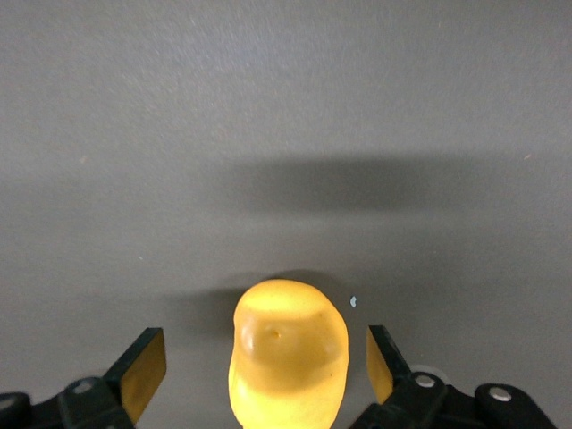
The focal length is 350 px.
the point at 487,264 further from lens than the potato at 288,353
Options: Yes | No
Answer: Yes
